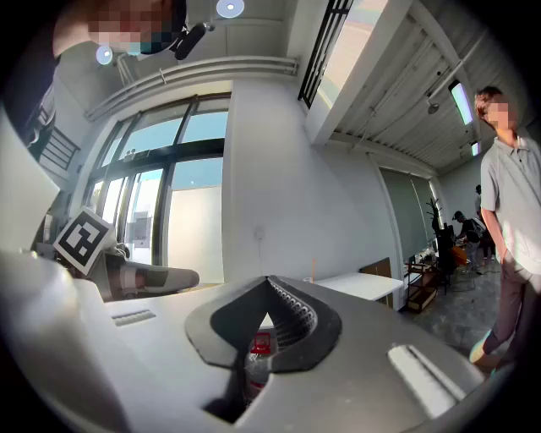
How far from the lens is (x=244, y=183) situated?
1.347m

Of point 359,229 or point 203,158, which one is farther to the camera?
point 203,158

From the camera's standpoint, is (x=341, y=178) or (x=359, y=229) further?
(x=341, y=178)

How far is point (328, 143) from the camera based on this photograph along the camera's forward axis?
1599mm

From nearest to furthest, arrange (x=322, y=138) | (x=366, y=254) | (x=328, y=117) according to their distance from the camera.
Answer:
(x=328, y=117), (x=366, y=254), (x=322, y=138)

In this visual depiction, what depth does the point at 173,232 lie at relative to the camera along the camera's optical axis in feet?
4.671

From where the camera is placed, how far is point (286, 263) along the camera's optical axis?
118.9 cm

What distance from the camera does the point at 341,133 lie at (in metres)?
1.609

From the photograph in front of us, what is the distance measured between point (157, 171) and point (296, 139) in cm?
218.3

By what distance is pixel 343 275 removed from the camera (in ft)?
3.633

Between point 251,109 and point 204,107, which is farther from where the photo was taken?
point 204,107

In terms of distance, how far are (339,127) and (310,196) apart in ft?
4.034

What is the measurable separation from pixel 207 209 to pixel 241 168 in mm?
680

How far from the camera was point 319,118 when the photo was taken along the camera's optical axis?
129.4 cm

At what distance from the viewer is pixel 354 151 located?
170.7 cm

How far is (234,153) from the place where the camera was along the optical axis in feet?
4.696

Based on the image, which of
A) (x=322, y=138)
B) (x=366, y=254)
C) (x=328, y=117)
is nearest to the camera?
(x=328, y=117)

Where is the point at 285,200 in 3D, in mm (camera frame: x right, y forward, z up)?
(156, 1347, 148)

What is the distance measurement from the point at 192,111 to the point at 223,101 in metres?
0.717

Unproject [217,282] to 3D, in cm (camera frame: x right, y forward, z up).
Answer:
(-61.9, 132.8, -78.7)

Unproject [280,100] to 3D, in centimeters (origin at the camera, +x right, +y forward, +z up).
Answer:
(17.2, 184.1, 206.5)

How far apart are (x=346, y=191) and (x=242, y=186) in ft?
4.189

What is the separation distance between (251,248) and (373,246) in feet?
4.891
